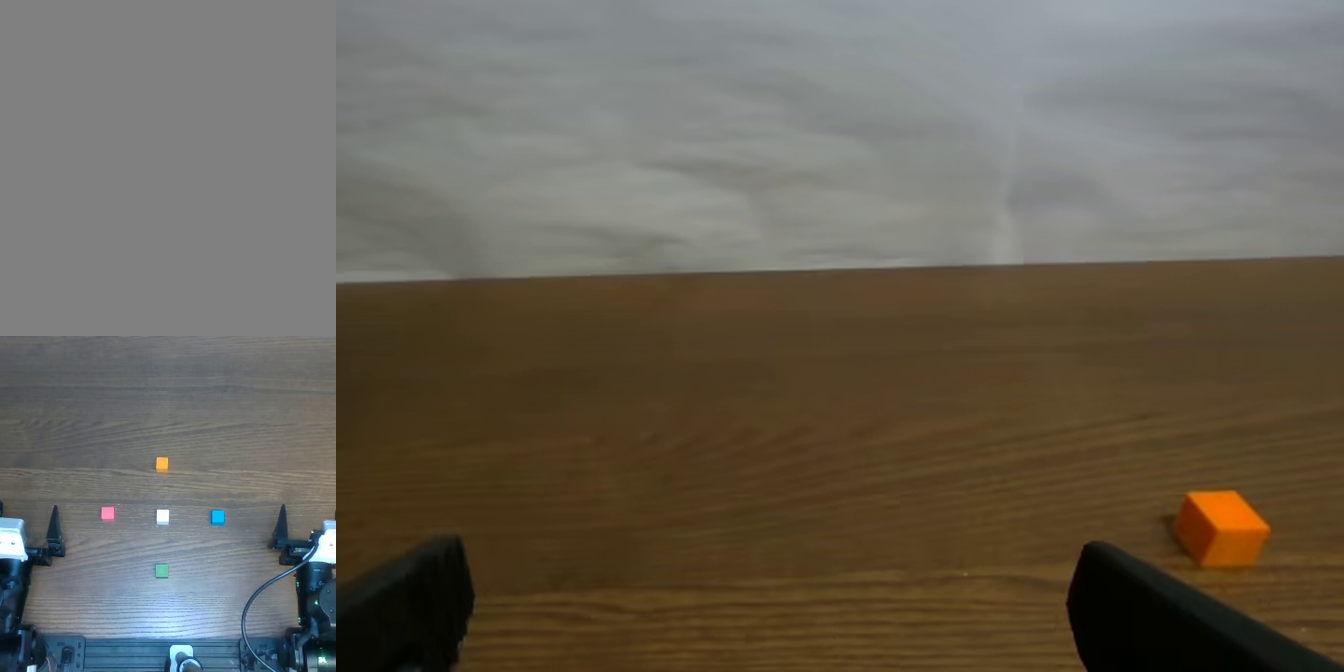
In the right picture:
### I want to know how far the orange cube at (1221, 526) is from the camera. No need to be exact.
Around 30 centimetres.

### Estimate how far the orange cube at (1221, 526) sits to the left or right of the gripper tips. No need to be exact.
Maybe 21 centimetres to the right.

